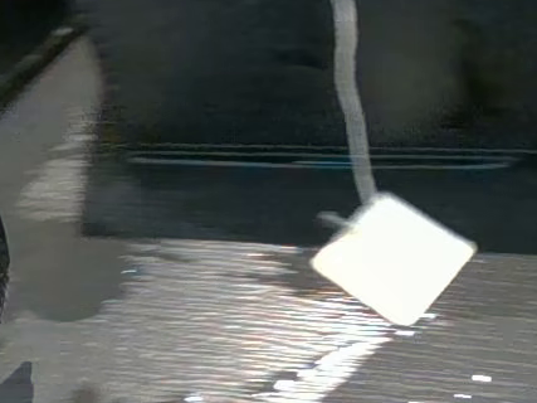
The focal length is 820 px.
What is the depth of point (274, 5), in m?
0.13
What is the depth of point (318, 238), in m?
0.15
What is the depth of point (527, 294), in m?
0.14
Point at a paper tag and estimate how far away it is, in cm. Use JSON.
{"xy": [395, 258], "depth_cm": 14.9}
